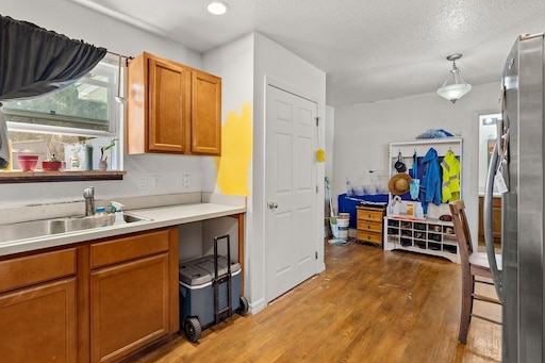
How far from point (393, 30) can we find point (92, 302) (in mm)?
3083

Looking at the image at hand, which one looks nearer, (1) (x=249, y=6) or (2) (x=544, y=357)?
(2) (x=544, y=357)

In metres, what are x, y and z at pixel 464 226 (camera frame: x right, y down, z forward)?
(1.48, 0.34, 2.33)

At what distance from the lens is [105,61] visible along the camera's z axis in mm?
2128

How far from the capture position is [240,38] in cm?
249

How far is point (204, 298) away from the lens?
218 cm

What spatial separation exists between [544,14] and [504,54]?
873mm

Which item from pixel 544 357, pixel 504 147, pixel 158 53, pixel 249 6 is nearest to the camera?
pixel 544 357

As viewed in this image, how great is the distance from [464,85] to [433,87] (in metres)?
1.45

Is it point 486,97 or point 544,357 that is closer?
point 544,357

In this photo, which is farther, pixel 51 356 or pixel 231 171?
pixel 231 171

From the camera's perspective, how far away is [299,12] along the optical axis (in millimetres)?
2140

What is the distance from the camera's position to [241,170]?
2521 mm

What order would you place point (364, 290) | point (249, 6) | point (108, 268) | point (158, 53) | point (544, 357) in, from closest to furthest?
1. point (544, 357)
2. point (108, 268)
3. point (249, 6)
4. point (158, 53)
5. point (364, 290)

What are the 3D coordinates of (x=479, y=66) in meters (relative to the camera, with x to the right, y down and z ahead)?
(2.44, -1.39, 3.46)

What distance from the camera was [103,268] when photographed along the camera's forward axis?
5.21 ft

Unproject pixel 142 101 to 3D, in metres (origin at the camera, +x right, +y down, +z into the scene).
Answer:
(-1.01, -0.62, 2.04)

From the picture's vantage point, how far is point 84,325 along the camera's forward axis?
5.01ft

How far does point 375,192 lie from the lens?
5.16 meters

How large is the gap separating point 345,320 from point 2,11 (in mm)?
3340

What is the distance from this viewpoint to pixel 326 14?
86.3 inches

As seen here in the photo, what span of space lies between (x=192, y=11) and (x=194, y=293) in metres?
2.17

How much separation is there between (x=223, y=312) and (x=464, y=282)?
1843 millimetres
